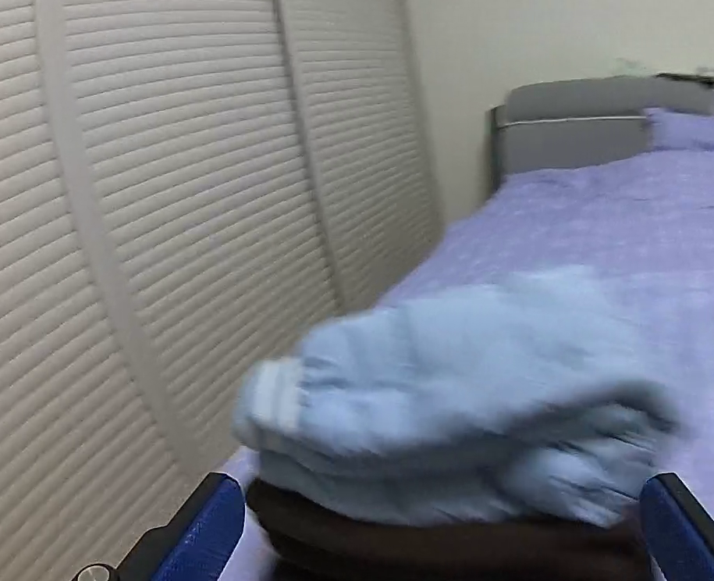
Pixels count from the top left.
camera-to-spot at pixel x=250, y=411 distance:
0.3 metres.
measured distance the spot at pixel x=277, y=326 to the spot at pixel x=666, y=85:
1.7 metres.
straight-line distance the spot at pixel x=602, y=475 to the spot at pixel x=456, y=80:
2.1 metres.
